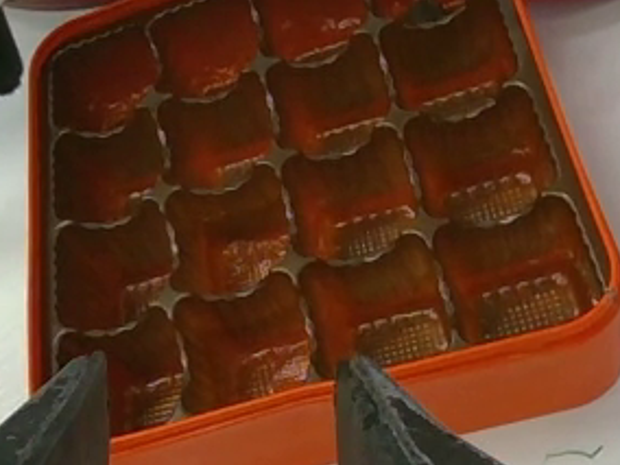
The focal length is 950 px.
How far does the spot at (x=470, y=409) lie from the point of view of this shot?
29.1 centimetres

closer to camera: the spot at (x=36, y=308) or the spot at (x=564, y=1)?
the spot at (x=36, y=308)

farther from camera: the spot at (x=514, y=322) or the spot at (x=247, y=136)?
the spot at (x=247, y=136)

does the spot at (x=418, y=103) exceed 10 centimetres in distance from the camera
yes

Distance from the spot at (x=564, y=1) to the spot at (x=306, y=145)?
12.0 centimetres

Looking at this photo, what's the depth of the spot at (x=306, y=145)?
35.4 centimetres

